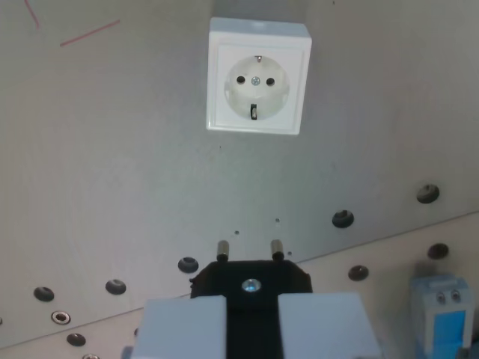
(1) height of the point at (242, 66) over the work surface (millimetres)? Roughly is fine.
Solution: 41
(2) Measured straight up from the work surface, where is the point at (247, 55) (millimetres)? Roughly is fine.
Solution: 52
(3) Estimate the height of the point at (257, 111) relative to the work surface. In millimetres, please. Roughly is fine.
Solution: 41
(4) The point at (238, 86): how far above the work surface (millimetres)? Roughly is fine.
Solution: 34
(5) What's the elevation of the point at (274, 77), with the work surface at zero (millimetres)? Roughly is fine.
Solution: 35
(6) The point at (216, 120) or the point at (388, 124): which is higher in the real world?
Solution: point at (216, 120)
